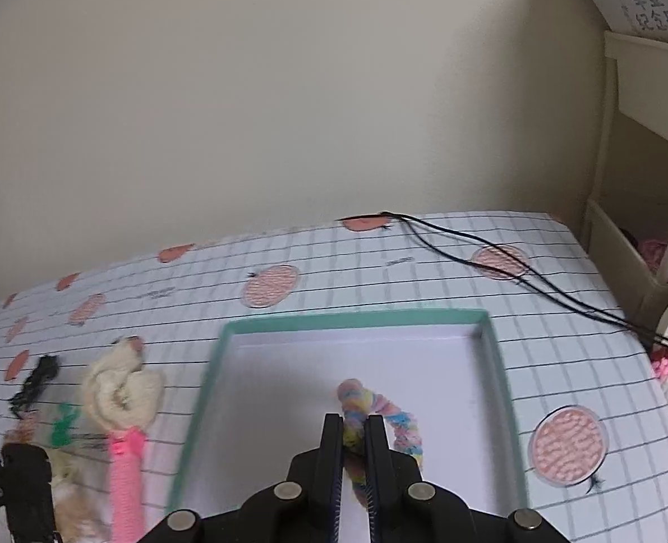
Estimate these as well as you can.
1. In terms of distance to the camera, which is greater: the surface at (x=68, y=221) or the surface at (x=184, y=424)?
surface at (x=68, y=221)
2. In terms of distance to the camera, which is greater: the surface at (x=156, y=437) or the surface at (x=129, y=265)?
surface at (x=129, y=265)
3. In terms of distance to the camera, which is greater: the surface at (x=608, y=442) or the surface at (x=198, y=202)?
surface at (x=198, y=202)
